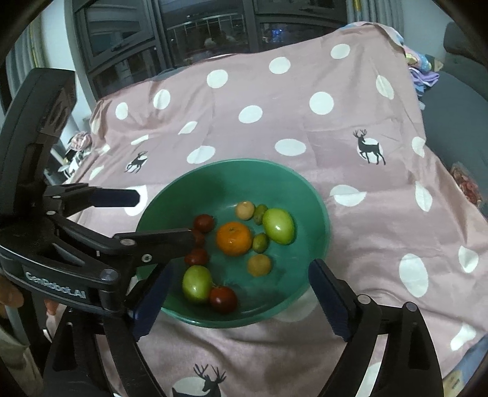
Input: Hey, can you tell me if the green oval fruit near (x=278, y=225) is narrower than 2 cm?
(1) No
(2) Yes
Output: (1) No
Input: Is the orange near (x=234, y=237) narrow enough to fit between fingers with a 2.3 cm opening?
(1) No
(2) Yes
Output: (1) No
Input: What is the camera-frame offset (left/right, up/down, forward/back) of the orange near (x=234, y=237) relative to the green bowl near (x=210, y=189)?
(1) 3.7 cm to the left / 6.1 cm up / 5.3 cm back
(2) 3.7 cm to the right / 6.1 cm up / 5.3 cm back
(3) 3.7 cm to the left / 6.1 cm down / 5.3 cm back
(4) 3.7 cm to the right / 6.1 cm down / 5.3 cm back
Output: (4) 3.7 cm to the right / 6.1 cm down / 5.3 cm back
